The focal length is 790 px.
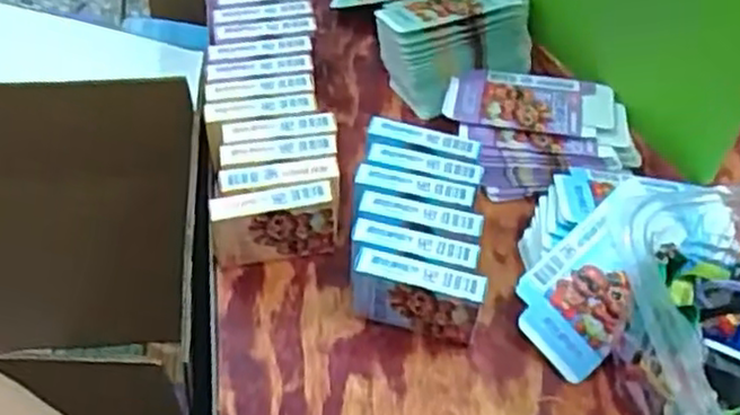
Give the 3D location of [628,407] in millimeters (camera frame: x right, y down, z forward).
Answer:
(187, 145, 571)

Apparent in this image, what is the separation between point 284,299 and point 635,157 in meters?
0.34

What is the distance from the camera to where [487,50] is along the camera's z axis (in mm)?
779

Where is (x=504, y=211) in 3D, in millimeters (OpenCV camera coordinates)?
(117, 3, 688)

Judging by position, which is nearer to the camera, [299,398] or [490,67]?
[299,398]

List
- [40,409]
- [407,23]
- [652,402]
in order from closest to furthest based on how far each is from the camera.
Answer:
1. [40,409]
2. [652,402]
3. [407,23]

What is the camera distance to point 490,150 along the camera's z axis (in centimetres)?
69.2

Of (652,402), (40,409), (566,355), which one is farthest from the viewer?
(566,355)

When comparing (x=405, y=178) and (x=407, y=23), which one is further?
(x=407, y=23)

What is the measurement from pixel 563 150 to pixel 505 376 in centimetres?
21.5

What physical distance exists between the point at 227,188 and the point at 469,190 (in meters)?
0.19

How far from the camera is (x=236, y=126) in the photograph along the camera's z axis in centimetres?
64.9

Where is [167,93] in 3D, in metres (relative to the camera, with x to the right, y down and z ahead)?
(-0.193, -0.109, 0.755)

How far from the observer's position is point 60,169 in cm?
85.9

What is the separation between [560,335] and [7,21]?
0.89m

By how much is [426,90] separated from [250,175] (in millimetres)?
223

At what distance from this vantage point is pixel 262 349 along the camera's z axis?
601mm

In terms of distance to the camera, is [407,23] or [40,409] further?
[407,23]

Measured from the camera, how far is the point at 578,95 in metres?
0.73

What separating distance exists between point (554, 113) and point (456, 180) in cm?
14.8

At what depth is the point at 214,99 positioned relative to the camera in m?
0.68

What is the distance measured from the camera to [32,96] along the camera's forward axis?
754 mm

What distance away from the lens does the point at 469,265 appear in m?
0.57
